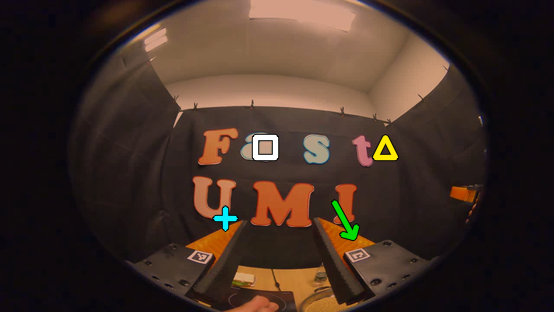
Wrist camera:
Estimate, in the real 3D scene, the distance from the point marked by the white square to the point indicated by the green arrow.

Looks like 0.790 m.

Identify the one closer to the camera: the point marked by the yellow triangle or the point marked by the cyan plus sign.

Should be the point marked by the cyan plus sign.

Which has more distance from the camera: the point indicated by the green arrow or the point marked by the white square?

The point marked by the white square, by depth.

